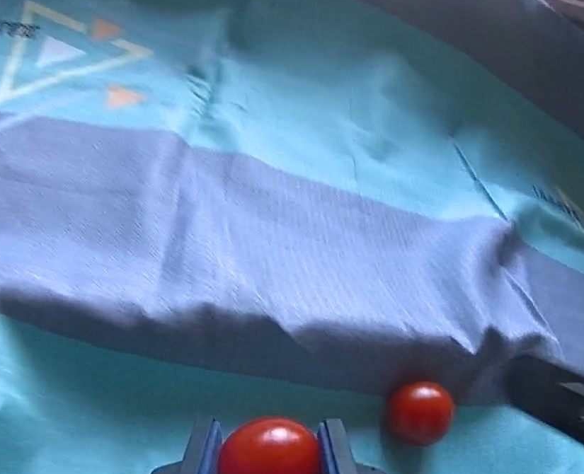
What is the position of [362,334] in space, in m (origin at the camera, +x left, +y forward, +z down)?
(-0.031, 0.184, 0.042)

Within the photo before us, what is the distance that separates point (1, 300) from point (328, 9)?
0.376 meters

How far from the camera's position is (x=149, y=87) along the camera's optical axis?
29.6 centimetres

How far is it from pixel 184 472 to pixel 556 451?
7.94 inches

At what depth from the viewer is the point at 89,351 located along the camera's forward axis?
0.147 meters

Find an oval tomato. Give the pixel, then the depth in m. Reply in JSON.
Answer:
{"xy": [270, 463], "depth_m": 0.097}

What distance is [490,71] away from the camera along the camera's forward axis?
0.444 metres

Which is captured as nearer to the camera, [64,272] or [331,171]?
[64,272]

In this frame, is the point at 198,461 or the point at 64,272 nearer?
the point at 198,461

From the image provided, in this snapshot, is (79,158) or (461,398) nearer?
(461,398)

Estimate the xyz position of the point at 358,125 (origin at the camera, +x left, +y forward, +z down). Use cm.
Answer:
(-5.4, 34.9, -9.3)

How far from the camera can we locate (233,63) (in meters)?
0.345

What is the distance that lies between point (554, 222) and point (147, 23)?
0.418 metres

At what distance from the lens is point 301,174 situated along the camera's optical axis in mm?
286

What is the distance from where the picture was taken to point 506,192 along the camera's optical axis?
13.73 inches

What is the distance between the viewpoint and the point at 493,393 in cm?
20.4

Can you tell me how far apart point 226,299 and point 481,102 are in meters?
0.404

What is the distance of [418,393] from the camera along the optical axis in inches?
7.15
